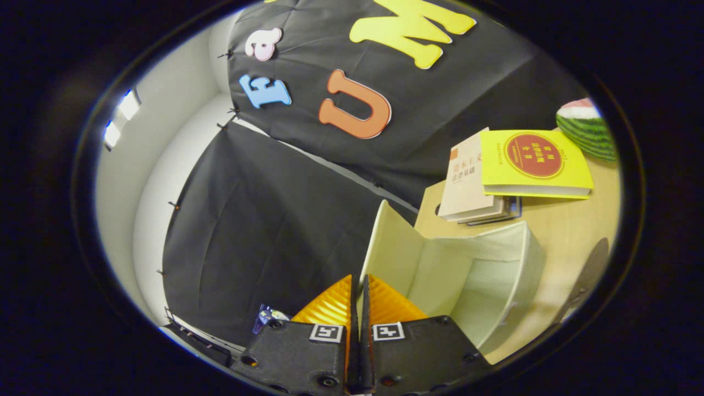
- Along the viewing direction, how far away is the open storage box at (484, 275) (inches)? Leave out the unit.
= 10.2
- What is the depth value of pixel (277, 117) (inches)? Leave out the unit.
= 32.1
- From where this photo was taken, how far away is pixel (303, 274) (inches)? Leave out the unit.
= 32.2
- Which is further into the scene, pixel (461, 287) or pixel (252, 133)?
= pixel (252, 133)
